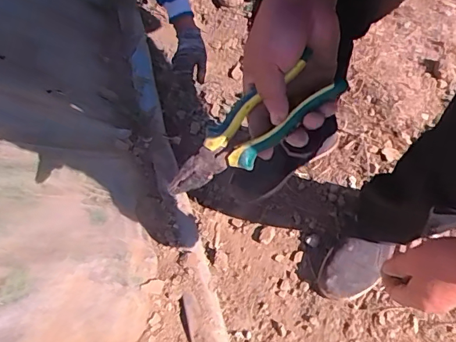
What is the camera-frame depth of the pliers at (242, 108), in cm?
43.4
